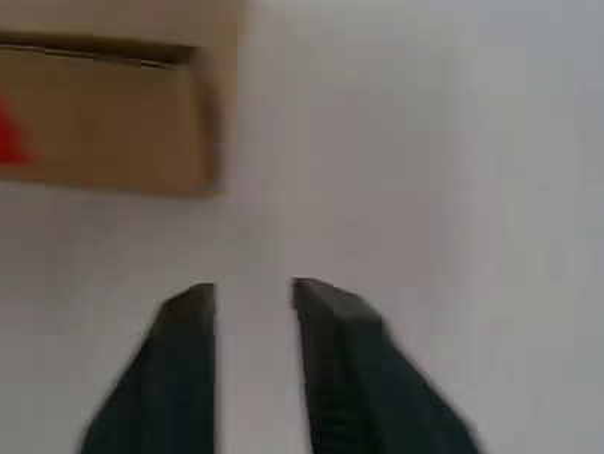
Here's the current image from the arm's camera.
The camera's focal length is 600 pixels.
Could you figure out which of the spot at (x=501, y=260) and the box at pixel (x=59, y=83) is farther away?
The spot at (x=501, y=260).
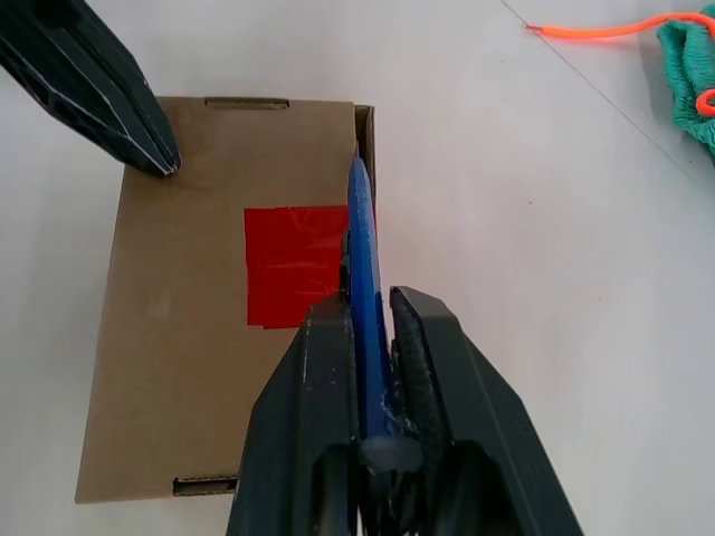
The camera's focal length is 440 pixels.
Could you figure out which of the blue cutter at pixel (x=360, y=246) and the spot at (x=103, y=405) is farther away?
The spot at (x=103, y=405).
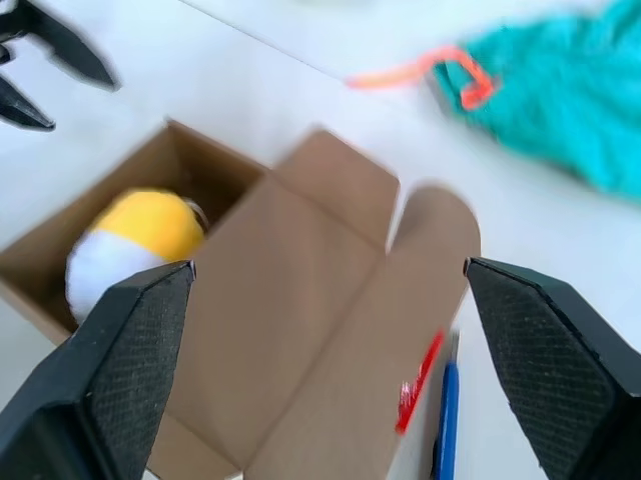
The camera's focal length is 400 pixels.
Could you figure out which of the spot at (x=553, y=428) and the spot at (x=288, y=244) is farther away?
The spot at (x=288, y=244).
